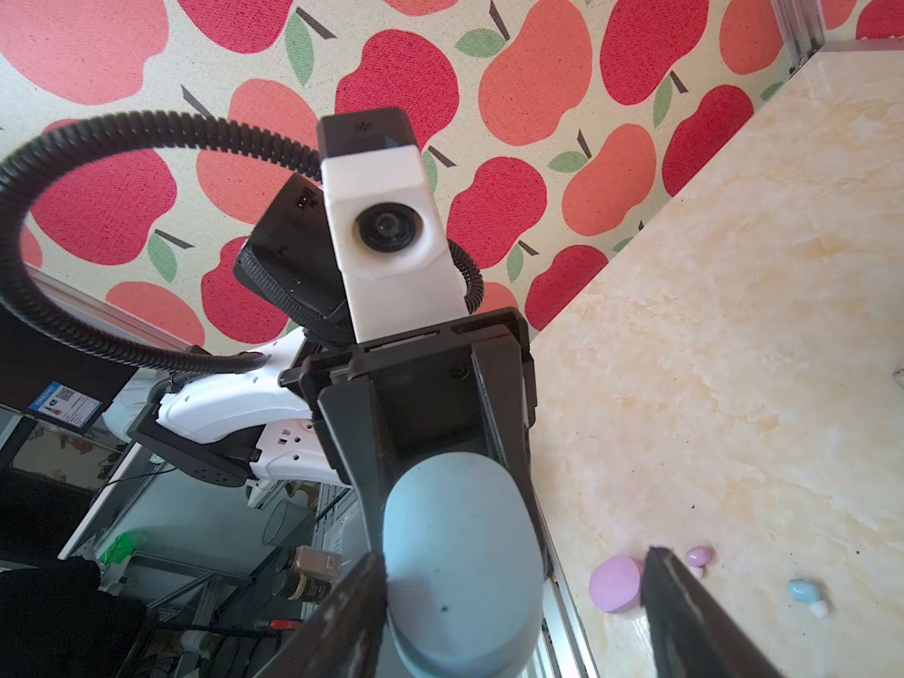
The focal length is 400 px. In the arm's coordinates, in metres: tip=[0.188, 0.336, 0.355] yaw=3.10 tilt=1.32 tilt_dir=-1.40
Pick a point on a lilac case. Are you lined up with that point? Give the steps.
Lilac case: pixel (616, 584)
Where the gripper would land if lowered vertically: (514, 574)
Gap right in the image ≈ -0.136 m, ignoring height (the point only appears right of the landing spot because of the viewpoint)
Gap up in the image ≈ 0.093 m, ignoring height (the point only appears below the landing spot because of the viewpoint)
Image right, in the arm's axes = (cos(yaw), sin(yaw)) = (cos(3.10), sin(3.10)) = (-0.999, 0.042)
Image up, in the arm's axes = (-sin(yaw), cos(yaw)) = (-0.042, -0.999)
Move = gap right × image right + gap up × image up = -0.136 × (-0.999, 0.042) + 0.093 × (-0.042, -0.999) = (0.132, -0.099) m
Target = tip + move = (0.188, 0.336) + (0.132, -0.099) = (0.320, 0.237) m
Distance to move = √(0.132² + (-0.099)²) = 0.165 m
Lined up (within 0.02 m)? 0.165 ≥ 0.02, so no
